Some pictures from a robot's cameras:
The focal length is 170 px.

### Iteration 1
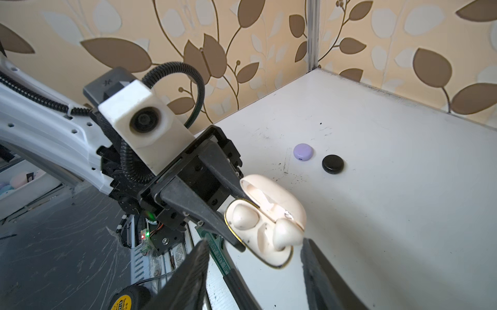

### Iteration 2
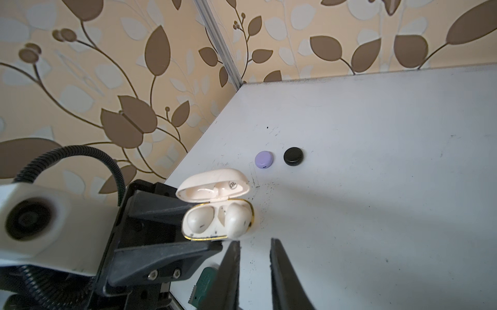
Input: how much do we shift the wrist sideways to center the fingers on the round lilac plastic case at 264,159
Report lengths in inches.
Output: right by 1.2 inches
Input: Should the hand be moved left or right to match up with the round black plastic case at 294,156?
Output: right

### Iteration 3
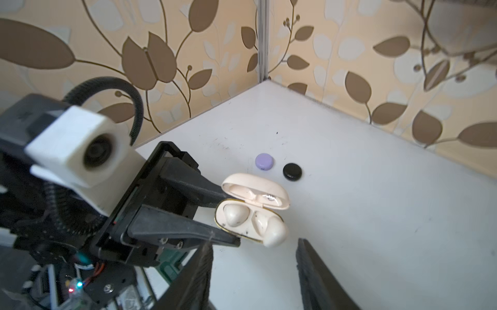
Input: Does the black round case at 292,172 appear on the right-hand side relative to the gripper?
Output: yep
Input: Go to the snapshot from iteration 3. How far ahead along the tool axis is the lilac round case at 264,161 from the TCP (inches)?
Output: around 13.6 inches
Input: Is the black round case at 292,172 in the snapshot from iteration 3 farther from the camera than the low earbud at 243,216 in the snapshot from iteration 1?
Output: yep
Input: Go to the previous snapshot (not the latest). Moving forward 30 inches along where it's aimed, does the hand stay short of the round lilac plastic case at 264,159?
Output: nope
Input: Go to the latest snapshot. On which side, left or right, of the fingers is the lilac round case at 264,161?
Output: right
